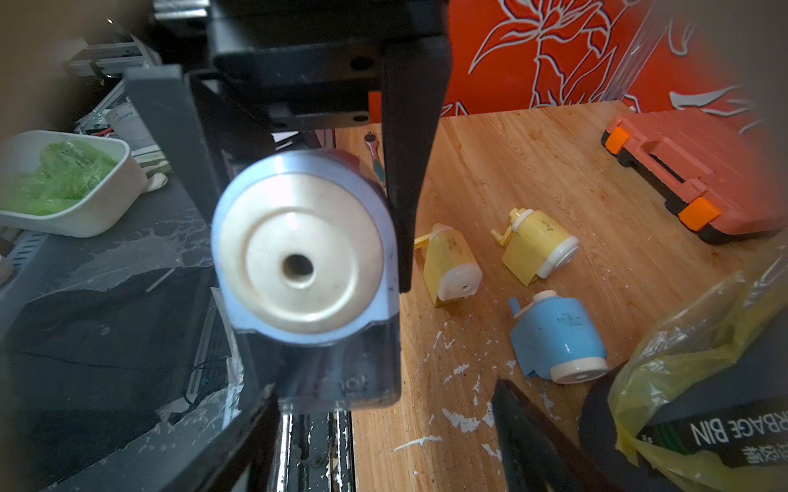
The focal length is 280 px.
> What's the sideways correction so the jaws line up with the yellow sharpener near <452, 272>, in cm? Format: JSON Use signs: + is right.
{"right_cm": 7}
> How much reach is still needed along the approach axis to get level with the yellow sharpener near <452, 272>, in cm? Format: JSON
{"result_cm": 19}
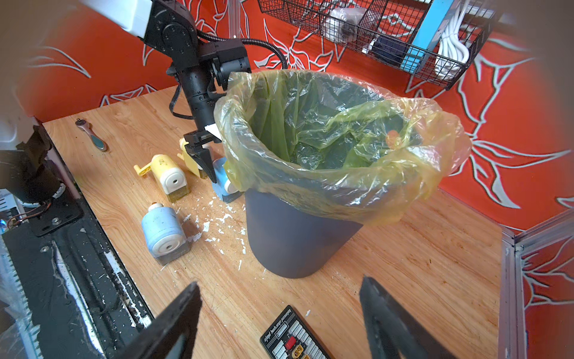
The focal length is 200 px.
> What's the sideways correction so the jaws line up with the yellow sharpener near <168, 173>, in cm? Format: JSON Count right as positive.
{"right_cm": -23}
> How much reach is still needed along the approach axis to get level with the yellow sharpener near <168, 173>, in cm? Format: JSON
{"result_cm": 30}
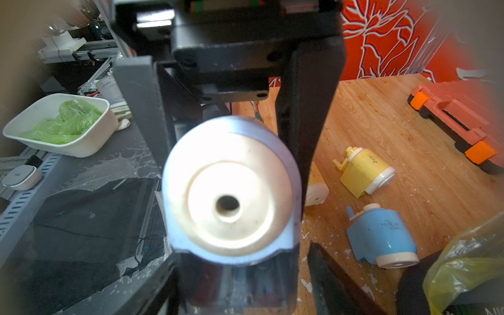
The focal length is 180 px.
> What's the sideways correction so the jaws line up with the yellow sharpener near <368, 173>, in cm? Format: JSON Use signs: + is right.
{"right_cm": 22}
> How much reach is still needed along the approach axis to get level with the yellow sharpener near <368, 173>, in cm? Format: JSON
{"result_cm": 21}
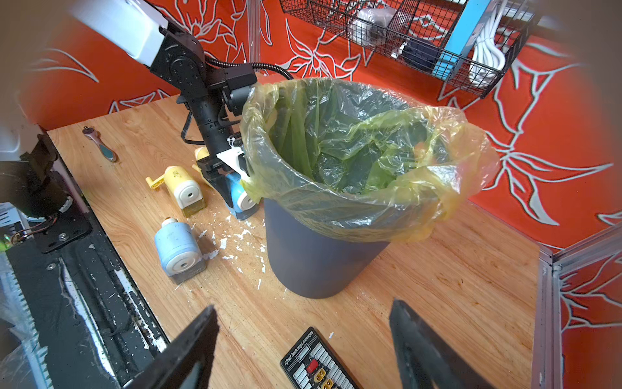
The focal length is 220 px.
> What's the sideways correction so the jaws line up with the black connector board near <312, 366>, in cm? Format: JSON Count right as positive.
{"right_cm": 1}
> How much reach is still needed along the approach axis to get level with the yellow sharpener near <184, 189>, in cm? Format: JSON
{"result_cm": 31}
